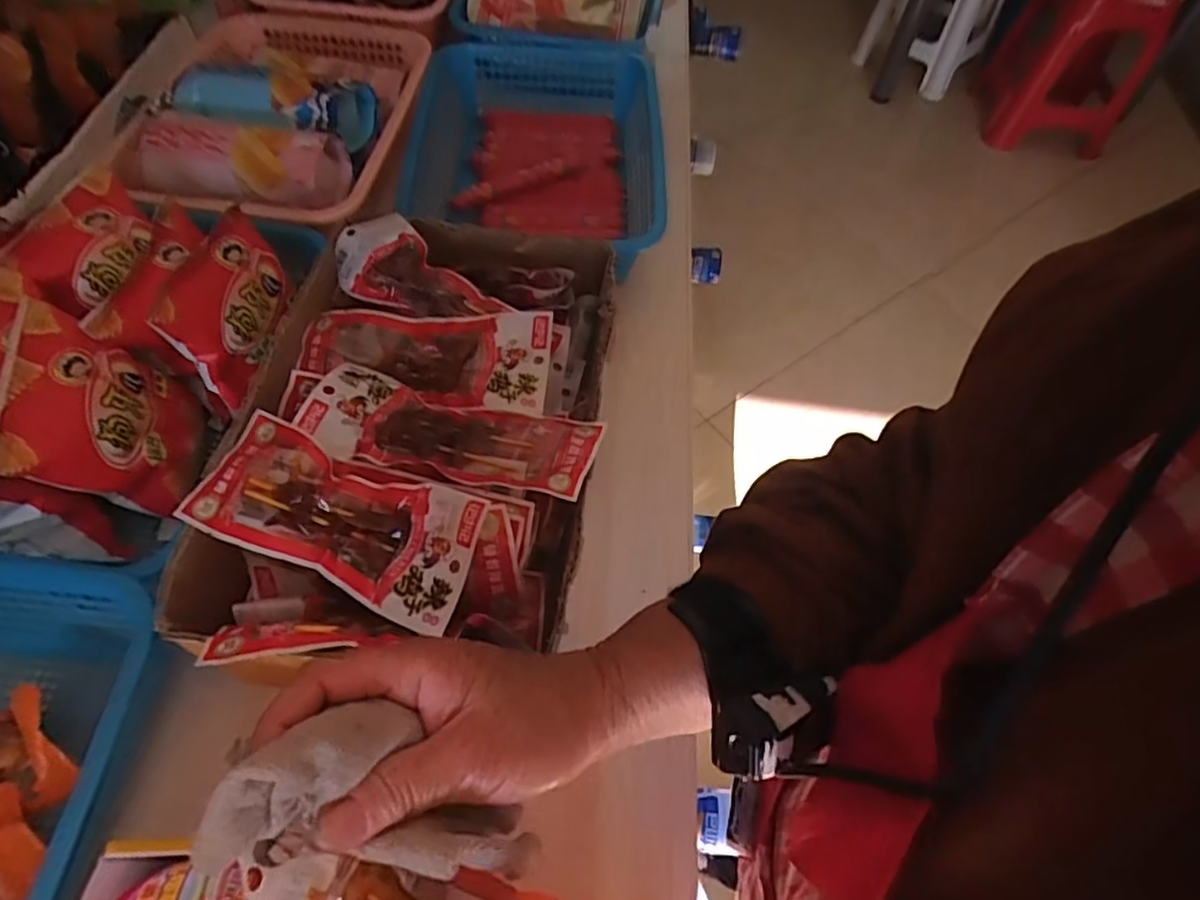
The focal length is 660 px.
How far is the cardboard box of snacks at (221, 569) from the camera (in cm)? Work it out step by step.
Edge pixels: (507, 230), (275, 685)
Real size ≈ 38.0 cm
Apparent size = √((507 - 275)² + (685 - 230)²) = 511 px
Depth = focal length × real size / apparent size = 660 × 38.0 / 511 = 49.1 cm
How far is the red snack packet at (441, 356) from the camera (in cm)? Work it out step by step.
Edge pixels: (303, 338), (550, 364)
Real size ≈ 18.9 cm
Apparent size = √((550 - 303)² + (364 - 338)²) = 248 px
Depth = focal length × real size / apparent size = 660 × 18.9 / 248 = 50.3 cm
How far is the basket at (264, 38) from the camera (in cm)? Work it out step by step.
Edge pixels: (179, 67), (417, 101)
Real size ≈ 24.5 cm
Apparent size = √((417 - 179)² + (101 - 67)²) = 240 px
Depth = focal length × real size / apparent size = 660 × 24.5 / 240 = 67.4 cm
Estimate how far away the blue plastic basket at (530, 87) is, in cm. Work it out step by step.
Edge pixels: (401, 172), (666, 172)
Real size ≈ 28.0 cm
Apparent size = 666 - 401 = 265 px
Depth = focal length × real size / apparent size = 660 × 28.0 / 265 = 69.7 cm
